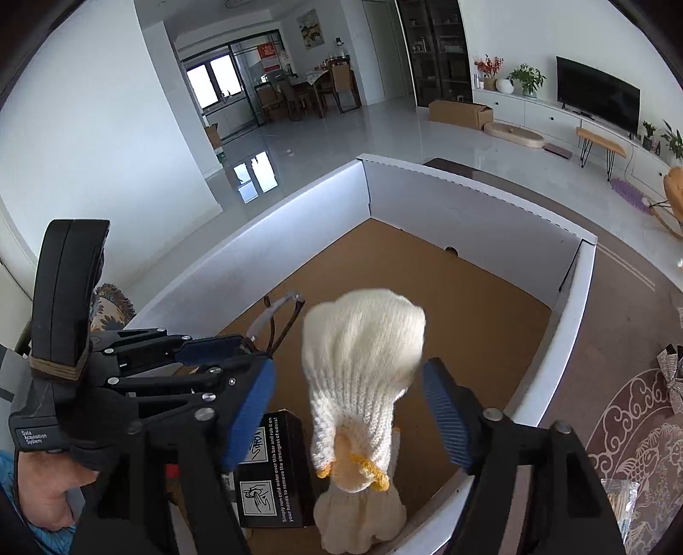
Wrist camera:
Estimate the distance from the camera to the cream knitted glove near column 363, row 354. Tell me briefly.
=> 12.1 cm from the camera.
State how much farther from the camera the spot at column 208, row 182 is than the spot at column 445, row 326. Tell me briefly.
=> 234.2 cm, approximately.
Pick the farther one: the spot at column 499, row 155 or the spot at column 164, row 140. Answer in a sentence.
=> It would be the spot at column 499, row 155.
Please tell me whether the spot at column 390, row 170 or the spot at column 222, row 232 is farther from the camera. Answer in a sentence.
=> My answer is the spot at column 222, row 232.
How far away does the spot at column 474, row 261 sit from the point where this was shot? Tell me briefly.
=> Roughly 28.3 cm from the viewpoint.
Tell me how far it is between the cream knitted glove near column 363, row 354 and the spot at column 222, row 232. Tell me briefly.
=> About 183.2 cm.
